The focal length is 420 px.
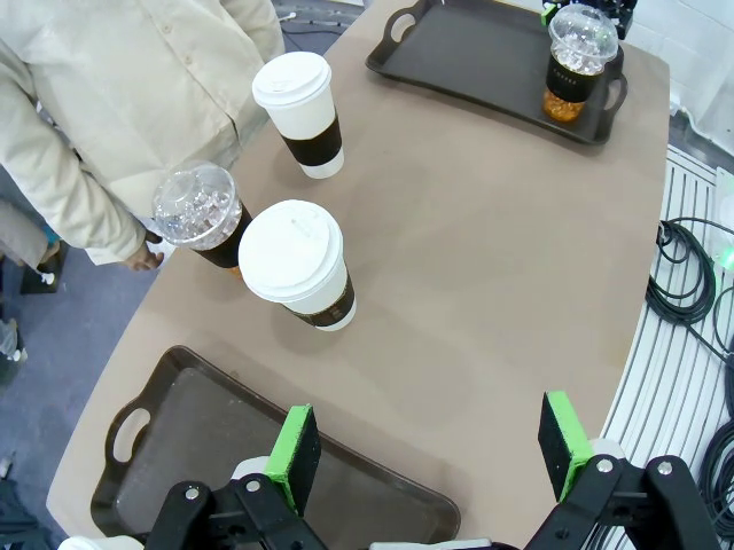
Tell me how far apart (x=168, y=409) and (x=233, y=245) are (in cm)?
22.5

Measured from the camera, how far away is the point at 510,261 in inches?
18.46

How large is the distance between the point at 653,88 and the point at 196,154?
775 millimetres

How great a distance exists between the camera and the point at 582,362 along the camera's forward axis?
418mm

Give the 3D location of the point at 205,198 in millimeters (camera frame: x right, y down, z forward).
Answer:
(-150, -77, 363)

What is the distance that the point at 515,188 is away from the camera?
0.502m

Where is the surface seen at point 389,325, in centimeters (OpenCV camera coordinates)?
(2.5, 5.0, 45.9)

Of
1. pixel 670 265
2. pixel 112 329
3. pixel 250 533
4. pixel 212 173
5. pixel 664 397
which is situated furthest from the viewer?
pixel 112 329

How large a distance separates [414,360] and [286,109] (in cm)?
29.7

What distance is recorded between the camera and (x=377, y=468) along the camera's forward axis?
1.267 ft

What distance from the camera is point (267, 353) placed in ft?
1.519

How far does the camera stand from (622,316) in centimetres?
42.9

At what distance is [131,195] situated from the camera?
570 mm

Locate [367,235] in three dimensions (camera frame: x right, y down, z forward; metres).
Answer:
(0.001, -0.055, 0.501)

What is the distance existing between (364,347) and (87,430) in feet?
1.309

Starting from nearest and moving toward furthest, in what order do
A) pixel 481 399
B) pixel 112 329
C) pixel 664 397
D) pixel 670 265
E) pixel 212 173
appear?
1. pixel 212 173
2. pixel 481 399
3. pixel 664 397
4. pixel 670 265
5. pixel 112 329

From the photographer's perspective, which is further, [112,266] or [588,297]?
[112,266]

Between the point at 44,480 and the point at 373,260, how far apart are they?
1942mm

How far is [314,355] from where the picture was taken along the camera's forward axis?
457mm

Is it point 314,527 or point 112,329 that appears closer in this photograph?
point 314,527

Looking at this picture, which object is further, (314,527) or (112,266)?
(112,266)

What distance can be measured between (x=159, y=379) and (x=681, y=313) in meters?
0.775

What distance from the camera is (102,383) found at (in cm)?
47.2
